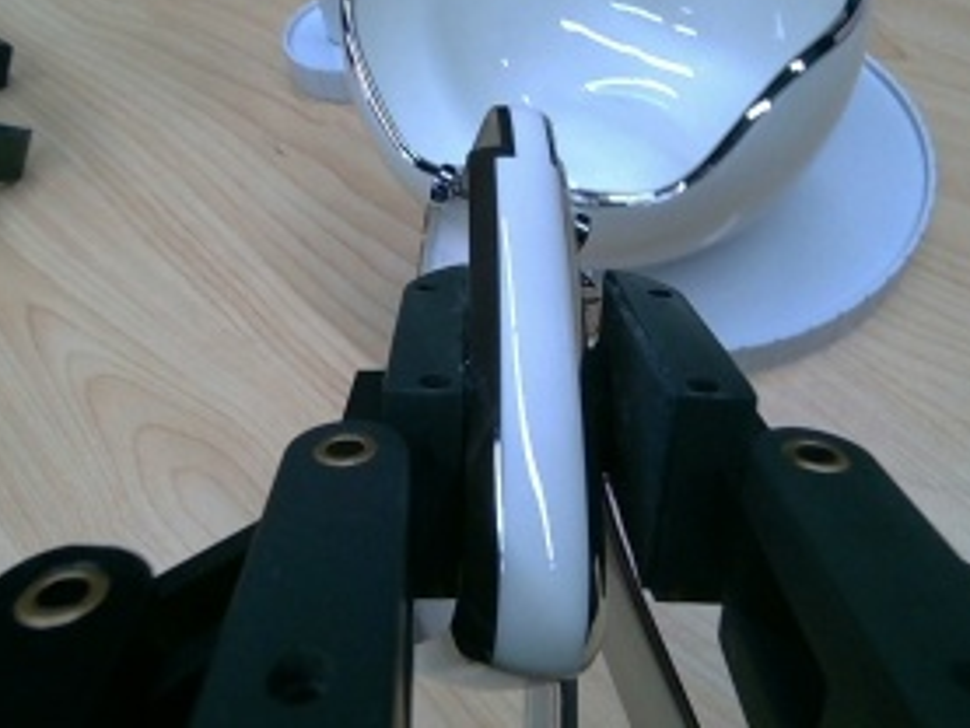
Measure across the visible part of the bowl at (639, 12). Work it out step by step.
Actual size ~ 12.2 cm
Edges: (351, 77), (856, 77)
Size in pixels = 856 - 351 = 505 px
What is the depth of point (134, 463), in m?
0.23
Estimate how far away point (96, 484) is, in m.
0.23
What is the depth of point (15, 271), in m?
0.28
